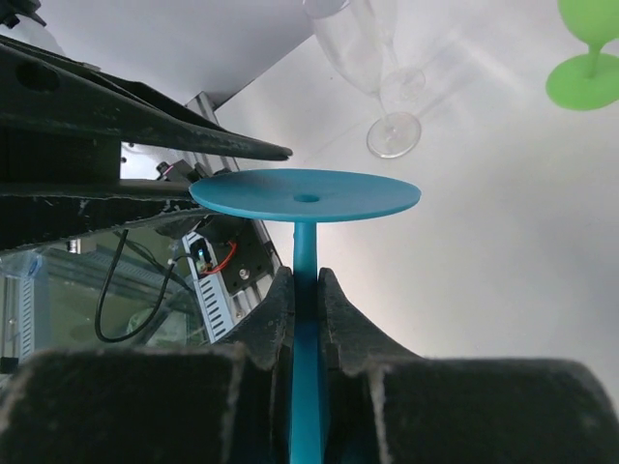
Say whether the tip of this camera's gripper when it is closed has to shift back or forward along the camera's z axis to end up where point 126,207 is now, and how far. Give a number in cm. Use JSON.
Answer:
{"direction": "back", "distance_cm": 2.4}

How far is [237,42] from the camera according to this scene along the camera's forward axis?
2.185 feet

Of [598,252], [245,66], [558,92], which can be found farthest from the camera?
[245,66]

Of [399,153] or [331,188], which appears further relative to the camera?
[399,153]

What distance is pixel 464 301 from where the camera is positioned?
0.379 metres

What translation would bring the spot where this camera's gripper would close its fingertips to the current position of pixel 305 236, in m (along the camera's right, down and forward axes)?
(-0.001, -0.015, -0.021)

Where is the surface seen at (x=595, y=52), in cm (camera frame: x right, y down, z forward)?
(28.1, -17.8, 37.2)

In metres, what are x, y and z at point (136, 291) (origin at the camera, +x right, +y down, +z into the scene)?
(-0.508, 0.173, 1.087)

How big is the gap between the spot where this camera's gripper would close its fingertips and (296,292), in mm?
23

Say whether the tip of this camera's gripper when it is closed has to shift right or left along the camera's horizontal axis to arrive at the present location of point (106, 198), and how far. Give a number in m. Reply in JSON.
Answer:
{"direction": "left", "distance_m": 0.064}

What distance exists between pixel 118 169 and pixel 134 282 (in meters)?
1.050

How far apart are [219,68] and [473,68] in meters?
0.442

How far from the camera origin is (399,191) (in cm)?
12.6

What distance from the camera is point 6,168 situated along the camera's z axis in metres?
0.099

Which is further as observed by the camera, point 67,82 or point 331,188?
point 331,188

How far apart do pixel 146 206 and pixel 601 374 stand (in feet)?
1.224

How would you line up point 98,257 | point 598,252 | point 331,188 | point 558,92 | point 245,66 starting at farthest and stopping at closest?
point 98,257 > point 245,66 > point 558,92 > point 598,252 > point 331,188

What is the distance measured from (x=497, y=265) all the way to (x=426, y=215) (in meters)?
0.094

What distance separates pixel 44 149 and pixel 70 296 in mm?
932

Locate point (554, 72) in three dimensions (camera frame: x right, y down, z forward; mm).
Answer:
(277, -182, 428)

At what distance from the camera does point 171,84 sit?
2.229ft

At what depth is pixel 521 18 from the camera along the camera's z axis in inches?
18.72

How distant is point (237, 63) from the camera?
0.696 meters

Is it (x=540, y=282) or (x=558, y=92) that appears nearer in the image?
(x=540, y=282)

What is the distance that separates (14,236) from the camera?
112 millimetres

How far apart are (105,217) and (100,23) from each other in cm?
59.4

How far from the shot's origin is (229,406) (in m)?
0.038
